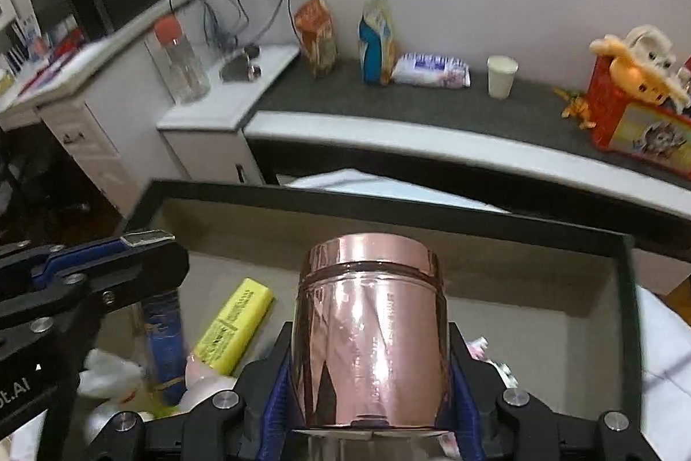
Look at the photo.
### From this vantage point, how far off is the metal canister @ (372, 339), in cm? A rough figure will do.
The metal canister @ (372, 339) sits about 8 centimeters away.

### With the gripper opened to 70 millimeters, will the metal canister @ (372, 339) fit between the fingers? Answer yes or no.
yes

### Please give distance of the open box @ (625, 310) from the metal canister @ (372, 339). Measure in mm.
Just about 130 millimeters.

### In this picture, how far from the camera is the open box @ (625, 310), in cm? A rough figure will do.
It's roughly 13 centimeters from the lens.

